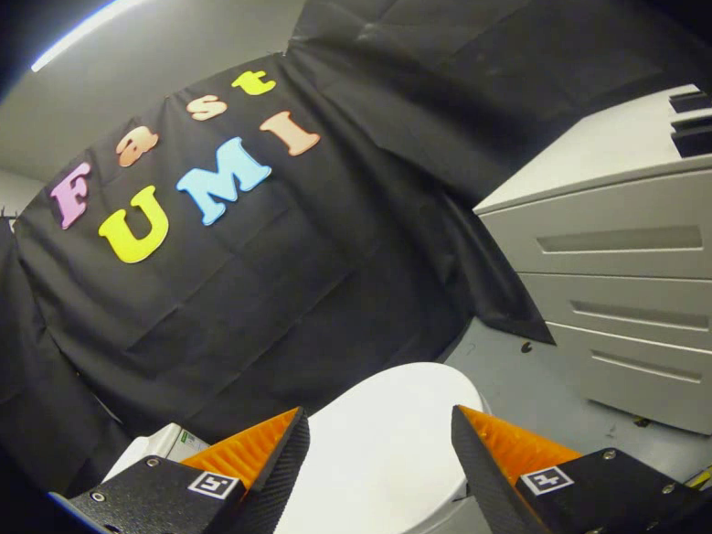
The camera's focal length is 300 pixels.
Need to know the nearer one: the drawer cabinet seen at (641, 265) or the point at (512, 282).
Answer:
the drawer cabinet seen at (641, 265)
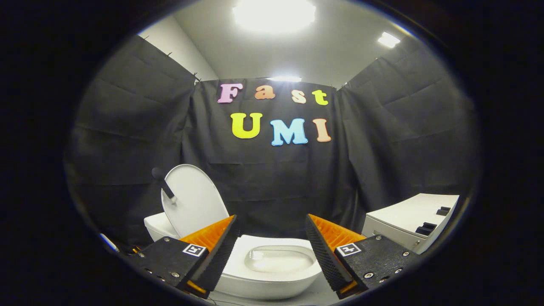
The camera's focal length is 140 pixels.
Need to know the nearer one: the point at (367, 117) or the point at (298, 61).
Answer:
the point at (367, 117)
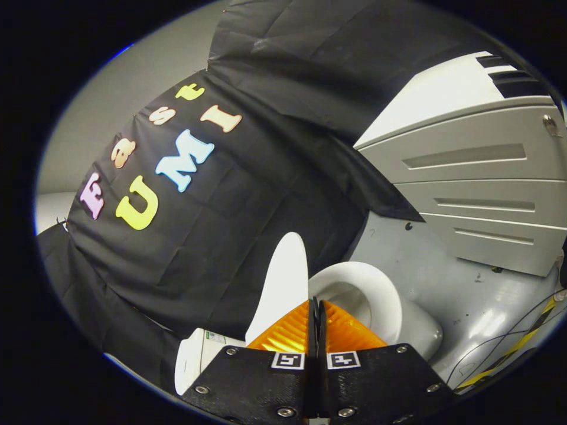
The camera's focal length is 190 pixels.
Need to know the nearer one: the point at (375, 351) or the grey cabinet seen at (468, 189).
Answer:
the point at (375, 351)
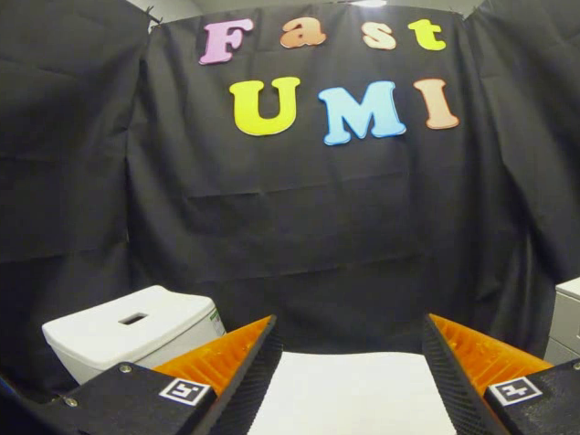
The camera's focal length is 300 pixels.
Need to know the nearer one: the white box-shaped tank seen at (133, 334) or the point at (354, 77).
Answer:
the white box-shaped tank seen at (133, 334)
